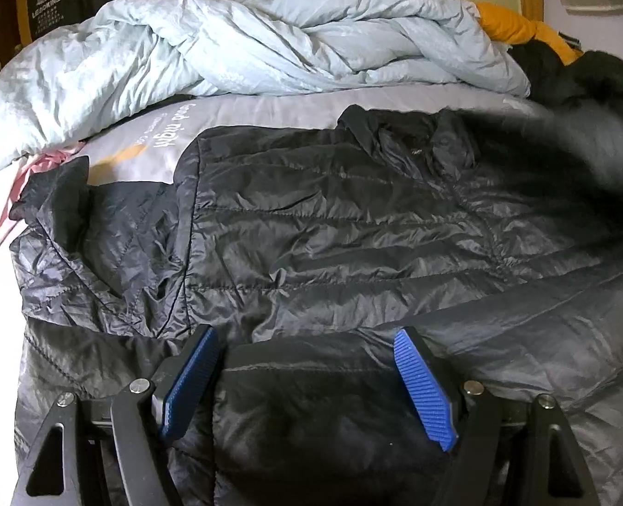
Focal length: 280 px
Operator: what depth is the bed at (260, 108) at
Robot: Depth: 0.45 m.
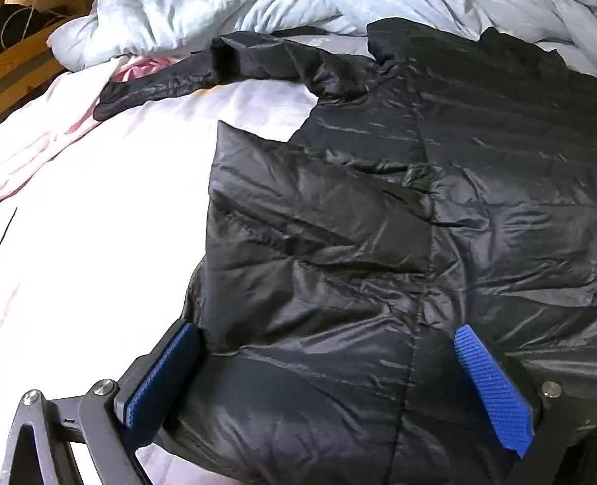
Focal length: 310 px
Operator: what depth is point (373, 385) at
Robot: Depth: 0.10 m.
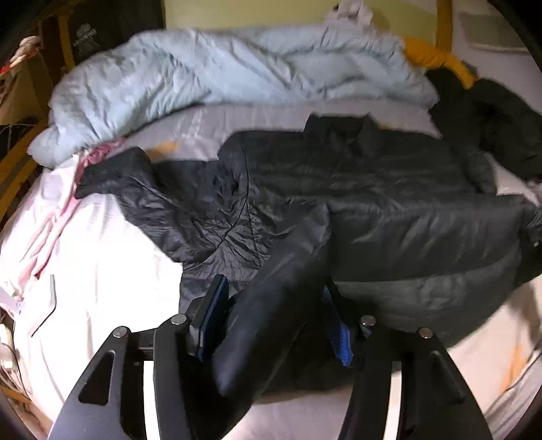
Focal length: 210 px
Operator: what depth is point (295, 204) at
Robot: Depth: 0.23 m.
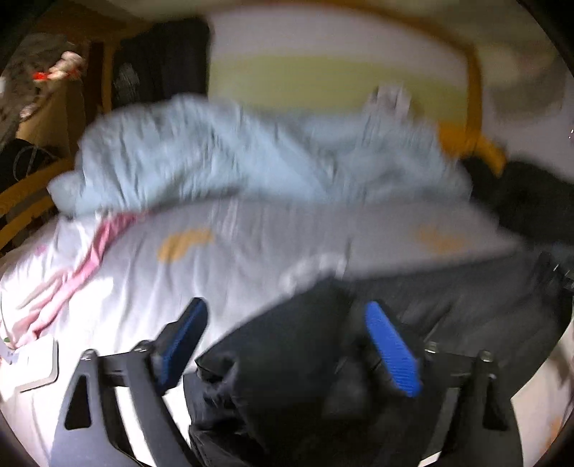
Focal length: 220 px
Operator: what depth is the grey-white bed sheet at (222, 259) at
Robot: Depth: 0.39 m.
